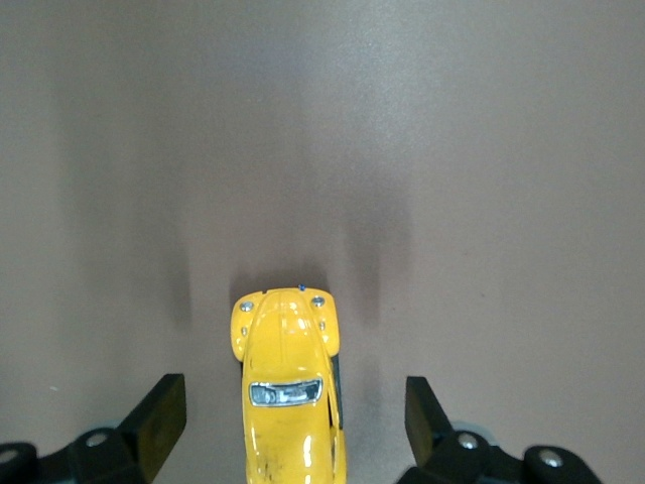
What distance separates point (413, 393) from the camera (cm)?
Roughly 13.5 centimeters from the viewpoint.
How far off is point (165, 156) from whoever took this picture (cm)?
Roughly 18.1 centimeters from the viewpoint.
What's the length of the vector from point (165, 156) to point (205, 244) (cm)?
Estimated: 4.4 centimeters.
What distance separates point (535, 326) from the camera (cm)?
Point (535, 326) sits about 19.3 centimeters away.
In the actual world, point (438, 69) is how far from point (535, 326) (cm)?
roughly 13.4 centimeters
